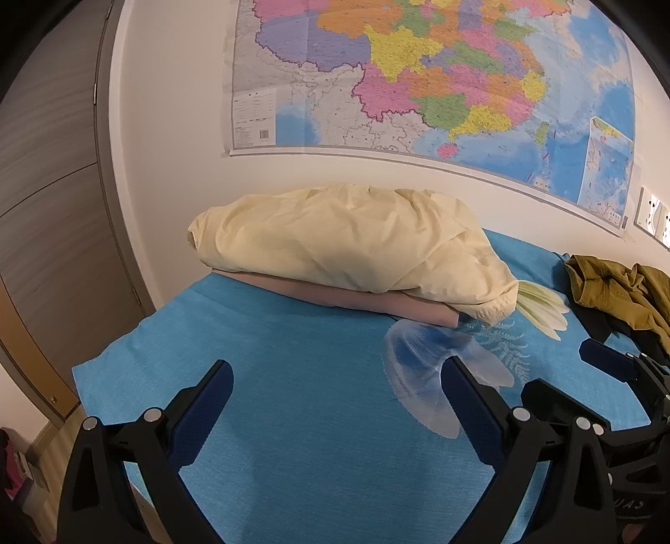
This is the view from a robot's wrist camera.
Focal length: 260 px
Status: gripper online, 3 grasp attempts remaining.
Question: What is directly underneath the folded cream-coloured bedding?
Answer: A folded pink cloth item

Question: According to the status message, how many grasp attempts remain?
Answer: 3 attempts

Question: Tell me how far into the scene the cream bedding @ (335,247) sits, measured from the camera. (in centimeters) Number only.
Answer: 27.1

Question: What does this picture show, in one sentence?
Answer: Black gripper jaws reach over a blue-covered bed with folded cream bedding on it, below a colourful map on a white wall.

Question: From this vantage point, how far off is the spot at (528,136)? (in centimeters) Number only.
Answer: 29.6

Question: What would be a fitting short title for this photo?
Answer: Robot grippers over a bed

